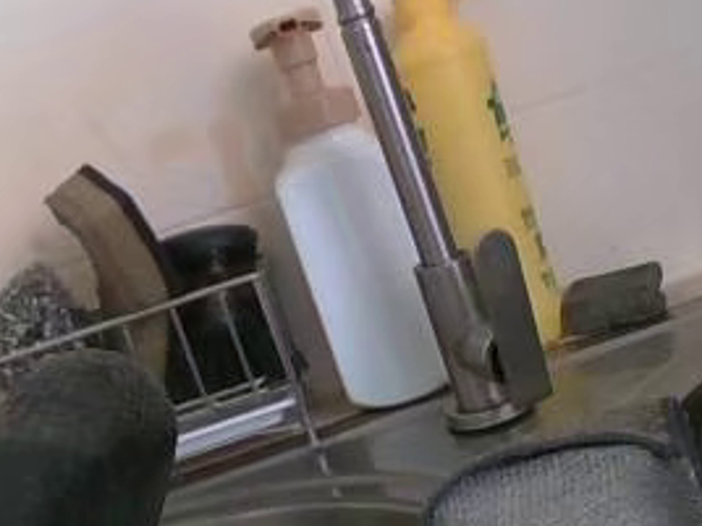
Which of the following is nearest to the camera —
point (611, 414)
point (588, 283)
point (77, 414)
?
point (77, 414)

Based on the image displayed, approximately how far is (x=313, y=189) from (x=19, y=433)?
1.357 feet

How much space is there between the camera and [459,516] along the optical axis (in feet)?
1.215

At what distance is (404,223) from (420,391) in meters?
0.081

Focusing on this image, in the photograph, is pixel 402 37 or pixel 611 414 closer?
pixel 611 414

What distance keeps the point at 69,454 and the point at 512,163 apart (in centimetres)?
45.7

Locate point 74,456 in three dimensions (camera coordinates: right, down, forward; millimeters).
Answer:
(-20, 14, 79)

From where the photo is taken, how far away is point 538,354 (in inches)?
16.44

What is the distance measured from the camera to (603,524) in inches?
12.46

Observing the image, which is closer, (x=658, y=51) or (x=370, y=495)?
(x=370, y=495)

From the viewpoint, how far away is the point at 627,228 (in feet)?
1.856

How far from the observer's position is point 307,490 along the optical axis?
455 mm

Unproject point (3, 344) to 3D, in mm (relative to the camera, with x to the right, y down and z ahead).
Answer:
(-155, 37, 479)

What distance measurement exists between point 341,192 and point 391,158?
53mm

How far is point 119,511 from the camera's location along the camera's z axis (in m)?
0.086

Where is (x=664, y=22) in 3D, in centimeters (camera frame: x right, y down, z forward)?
(16.3, -12.6, 55.4)

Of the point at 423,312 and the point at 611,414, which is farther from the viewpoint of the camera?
the point at 423,312

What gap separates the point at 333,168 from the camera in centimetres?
48.7

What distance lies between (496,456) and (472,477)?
0.47 inches

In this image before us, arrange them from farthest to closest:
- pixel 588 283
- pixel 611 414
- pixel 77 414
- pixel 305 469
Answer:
pixel 588 283 → pixel 305 469 → pixel 611 414 → pixel 77 414

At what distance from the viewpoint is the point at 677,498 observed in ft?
1.131

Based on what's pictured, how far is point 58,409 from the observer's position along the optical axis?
0.277 ft
